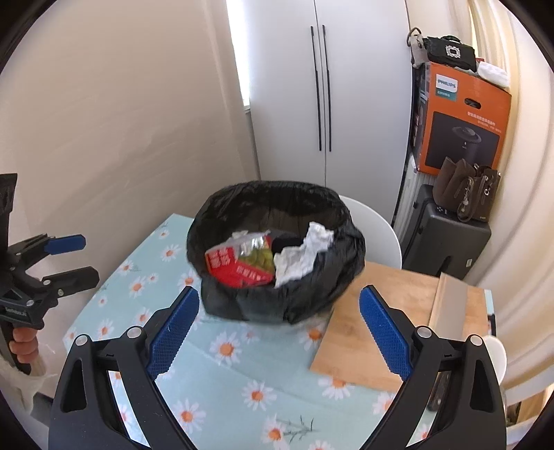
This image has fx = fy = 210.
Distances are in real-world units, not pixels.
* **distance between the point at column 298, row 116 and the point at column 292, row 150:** 9.5 in
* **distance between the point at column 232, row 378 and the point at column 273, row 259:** 8.7 in
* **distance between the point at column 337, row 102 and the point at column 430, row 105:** 21.5 in
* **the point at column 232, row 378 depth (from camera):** 11.4 in
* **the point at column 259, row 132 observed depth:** 52.4 in
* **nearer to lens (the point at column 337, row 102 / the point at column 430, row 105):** the point at column 430, row 105
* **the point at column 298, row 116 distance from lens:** 45.5 in
